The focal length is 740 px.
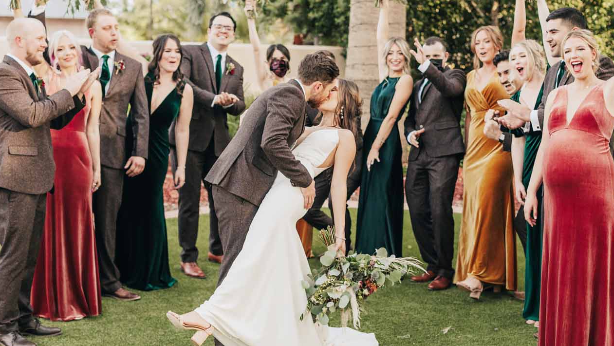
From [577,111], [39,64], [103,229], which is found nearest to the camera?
[577,111]

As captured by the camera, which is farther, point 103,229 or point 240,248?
point 103,229

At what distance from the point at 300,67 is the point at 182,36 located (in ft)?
103

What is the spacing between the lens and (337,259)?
452 centimetres

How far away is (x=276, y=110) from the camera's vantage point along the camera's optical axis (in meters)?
4.29

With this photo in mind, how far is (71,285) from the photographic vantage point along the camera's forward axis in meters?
5.73

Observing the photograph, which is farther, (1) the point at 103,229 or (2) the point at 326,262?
(1) the point at 103,229

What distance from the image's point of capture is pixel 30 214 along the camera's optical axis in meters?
4.95

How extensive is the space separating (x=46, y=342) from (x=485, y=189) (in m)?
3.75

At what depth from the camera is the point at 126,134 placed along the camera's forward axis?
6.41 metres

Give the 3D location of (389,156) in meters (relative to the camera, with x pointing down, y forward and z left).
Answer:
(-0.16, 7.12, -0.80)

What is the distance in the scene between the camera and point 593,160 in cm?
440

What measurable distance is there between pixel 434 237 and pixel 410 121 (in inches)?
44.2

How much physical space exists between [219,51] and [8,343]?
11.6ft

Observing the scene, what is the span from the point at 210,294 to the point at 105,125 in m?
1.73

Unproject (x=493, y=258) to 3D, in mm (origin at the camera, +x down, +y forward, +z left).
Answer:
(749, 6499, -1644)

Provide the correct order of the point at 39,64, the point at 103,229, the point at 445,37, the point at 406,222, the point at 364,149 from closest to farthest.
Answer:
the point at 39,64, the point at 103,229, the point at 364,149, the point at 406,222, the point at 445,37

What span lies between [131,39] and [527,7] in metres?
27.8

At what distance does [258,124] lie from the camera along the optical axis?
4.41 meters

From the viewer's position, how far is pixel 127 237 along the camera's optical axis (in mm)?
6646

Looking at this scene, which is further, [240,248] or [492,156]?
[492,156]

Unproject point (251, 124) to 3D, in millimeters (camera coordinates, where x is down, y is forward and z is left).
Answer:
(-287, 4423, 329)

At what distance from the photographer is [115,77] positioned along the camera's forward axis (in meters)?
6.06
